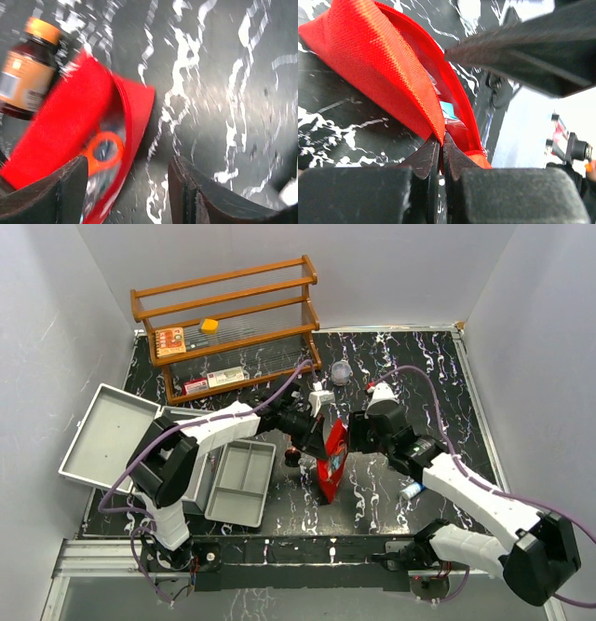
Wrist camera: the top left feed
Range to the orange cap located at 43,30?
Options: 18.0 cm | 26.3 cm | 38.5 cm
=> 26.3 cm
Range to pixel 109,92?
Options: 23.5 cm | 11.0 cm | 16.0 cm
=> 16.0 cm
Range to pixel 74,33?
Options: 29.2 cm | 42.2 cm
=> 29.2 cm
